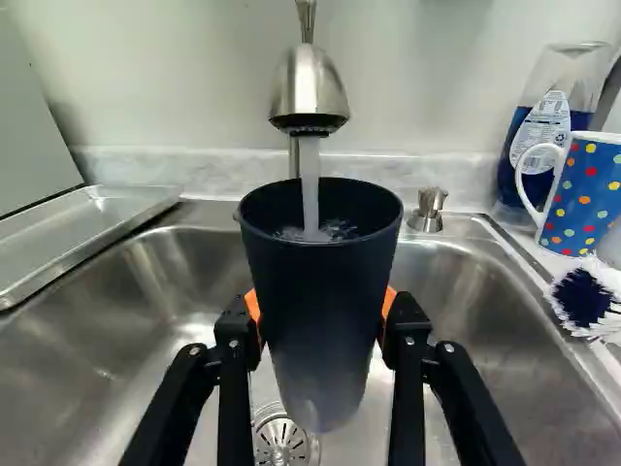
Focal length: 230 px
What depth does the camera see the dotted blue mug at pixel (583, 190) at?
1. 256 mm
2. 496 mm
1. 256 mm
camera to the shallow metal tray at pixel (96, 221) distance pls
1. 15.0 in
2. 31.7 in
1. 15.0 in
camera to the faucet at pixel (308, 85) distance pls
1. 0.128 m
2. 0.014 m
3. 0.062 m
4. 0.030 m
1. 0.128 m
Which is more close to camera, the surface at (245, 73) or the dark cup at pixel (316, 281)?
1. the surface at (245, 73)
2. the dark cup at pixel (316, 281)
2. the dark cup at pixel (316, 281)
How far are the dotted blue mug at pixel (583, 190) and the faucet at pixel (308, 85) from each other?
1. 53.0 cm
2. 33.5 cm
2. 33.5 cm
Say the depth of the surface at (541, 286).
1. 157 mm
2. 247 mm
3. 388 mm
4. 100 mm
2. 247 mm
